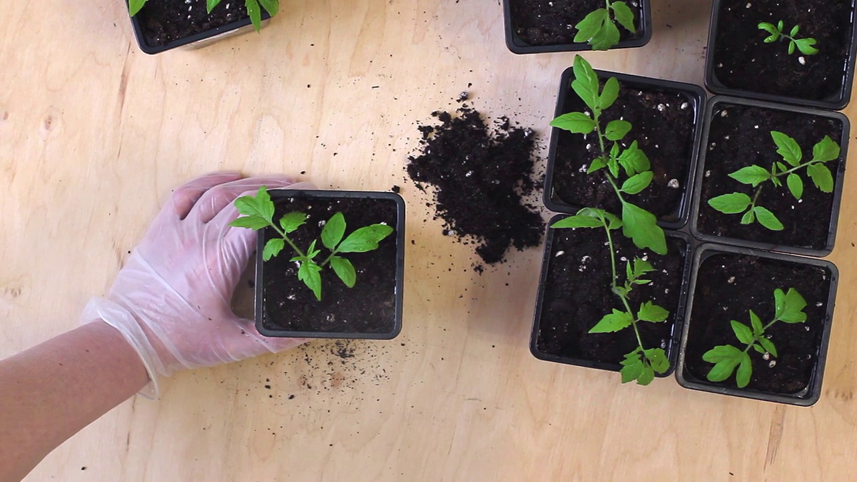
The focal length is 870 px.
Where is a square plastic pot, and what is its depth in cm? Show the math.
Pixel: (639, 84)
Edge pixels: (550, 146), (701, 130)
Size in the image = sqrt((701 - 550)^2 + (146 - 130)^2) = 152 px
Physical size ≈ 8.8 cm
Depth = focal length * physical size / size in the image = 870 * 8.8 / 152 = 50.4 cm
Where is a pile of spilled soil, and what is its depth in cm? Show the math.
Pixel: (481, 181)
Edge pixels: (443, 112), (519, 250)
Size in the image = sqrt((519 - 443)^2 + (250 - 112)^2) = 158 px
Physical size ≈ 10.1 cm
Depth = focal length * physical size / size in the image = 870 * 10.1 / 158 = 55.6 cm
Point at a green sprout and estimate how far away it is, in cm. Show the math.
Pixel: (623, 290)
Edge pixels: (590, 207), (652, 379)
Size in the image = sqrt((652 - 590)^2 + (379 - 207)^2) = 183 px
Physical size ≈ 10.0 cm
Depth = focal length * physical size / size in the image = 870 * 10.0 / 183 = 47.5 cm
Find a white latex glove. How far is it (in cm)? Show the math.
Pixel: (189, 282)
Edge pixels: (146, 395), (230, 173)
Size in the image = sqrt((230 - 146)^2 + (395 - 173)^2) = 237 px
Physical size ≈ 15.1 cm
Depth = focal length * physical size / size in the image = 870 * 15.1 / 237 = 55.4 cm
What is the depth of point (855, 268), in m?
0.553
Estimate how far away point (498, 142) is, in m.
0.561
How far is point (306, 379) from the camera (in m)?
0.568
